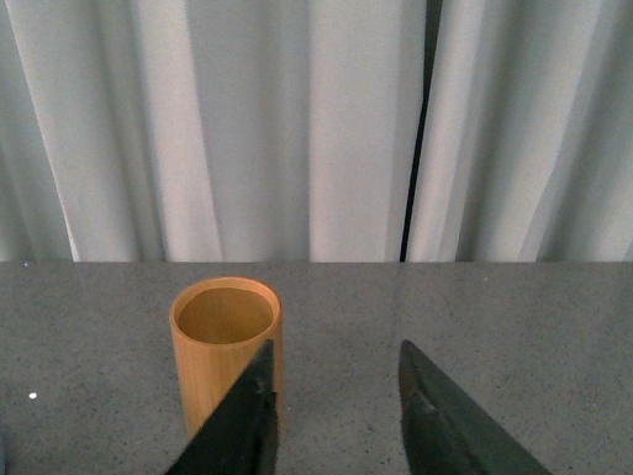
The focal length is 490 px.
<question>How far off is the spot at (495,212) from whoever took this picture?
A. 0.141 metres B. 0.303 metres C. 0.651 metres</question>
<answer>C</answer>
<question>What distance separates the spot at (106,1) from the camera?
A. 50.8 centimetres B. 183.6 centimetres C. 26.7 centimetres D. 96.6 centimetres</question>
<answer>A</answer>
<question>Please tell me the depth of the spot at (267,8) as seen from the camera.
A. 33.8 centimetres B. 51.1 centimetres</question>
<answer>B</answer>
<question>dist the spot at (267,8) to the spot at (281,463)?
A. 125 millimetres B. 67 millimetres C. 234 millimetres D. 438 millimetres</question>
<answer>D</answer>
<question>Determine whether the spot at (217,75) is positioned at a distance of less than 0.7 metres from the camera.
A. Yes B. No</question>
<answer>A</answer>
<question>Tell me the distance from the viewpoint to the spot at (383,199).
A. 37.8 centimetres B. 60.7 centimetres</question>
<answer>B</answer>
